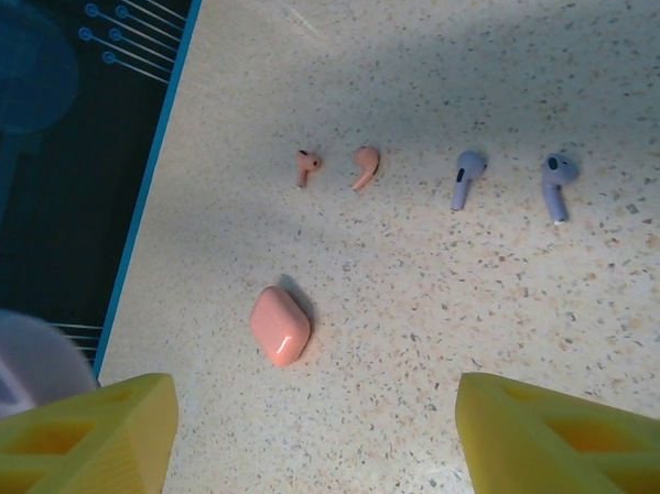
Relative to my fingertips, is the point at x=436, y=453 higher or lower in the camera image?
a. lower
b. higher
a. lower
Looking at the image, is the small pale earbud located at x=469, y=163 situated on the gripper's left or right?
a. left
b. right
b. right
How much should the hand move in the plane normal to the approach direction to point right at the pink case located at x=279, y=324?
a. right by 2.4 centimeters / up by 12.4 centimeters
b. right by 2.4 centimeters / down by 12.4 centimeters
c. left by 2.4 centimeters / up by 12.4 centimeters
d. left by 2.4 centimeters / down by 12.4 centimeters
d. left by 2.4 centimeters / down by 12.4 centimeters
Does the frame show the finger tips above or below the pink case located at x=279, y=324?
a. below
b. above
a. below
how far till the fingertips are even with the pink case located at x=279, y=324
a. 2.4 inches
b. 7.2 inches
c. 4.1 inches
b. 7.2 inches
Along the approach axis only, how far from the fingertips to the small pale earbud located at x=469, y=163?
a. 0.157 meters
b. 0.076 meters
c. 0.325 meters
a. 0.157 meters
